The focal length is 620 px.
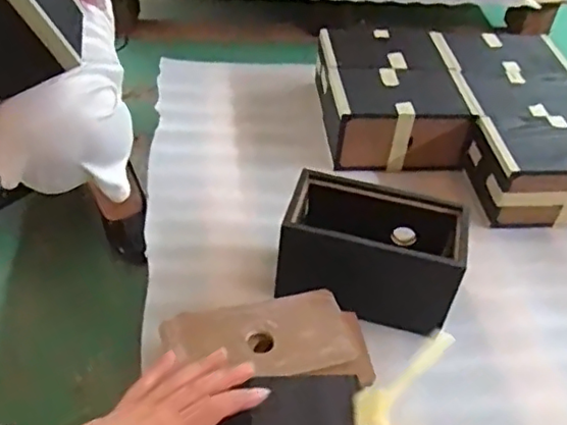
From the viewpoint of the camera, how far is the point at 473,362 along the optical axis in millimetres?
747

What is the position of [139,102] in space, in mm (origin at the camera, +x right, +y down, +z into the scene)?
(-325, -248, 1410)

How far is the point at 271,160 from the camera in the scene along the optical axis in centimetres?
103.7

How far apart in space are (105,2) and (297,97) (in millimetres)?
436

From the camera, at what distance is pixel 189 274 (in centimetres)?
84.1

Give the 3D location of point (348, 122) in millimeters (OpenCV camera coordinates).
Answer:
(99, -137, 955)

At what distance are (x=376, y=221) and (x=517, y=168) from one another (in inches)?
9.23

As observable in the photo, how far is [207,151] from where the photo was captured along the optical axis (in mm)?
1016

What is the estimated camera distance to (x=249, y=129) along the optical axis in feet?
3.535

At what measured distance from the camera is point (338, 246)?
705 mm

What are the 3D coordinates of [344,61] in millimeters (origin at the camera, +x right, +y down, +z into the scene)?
(104, -258, 1070)

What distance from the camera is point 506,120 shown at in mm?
961

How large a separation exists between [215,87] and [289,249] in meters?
0.519

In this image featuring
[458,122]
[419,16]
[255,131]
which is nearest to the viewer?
[458,122]

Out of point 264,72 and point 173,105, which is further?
point 264,72

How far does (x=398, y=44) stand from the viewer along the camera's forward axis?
1124mm

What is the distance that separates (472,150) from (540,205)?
0.485ft

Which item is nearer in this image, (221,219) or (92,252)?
(221,219)

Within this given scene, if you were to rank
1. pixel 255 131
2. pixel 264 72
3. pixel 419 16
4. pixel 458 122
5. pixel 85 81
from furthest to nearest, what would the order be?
pixel 419 16 → pixel 264 72 → pixel 255 131 → pixel 458 122 → pixel 85 81

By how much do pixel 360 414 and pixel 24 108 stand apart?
498 mm

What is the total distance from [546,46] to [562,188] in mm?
400

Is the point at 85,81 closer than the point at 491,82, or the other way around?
the point at 85,81

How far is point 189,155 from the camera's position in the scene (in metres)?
0.998
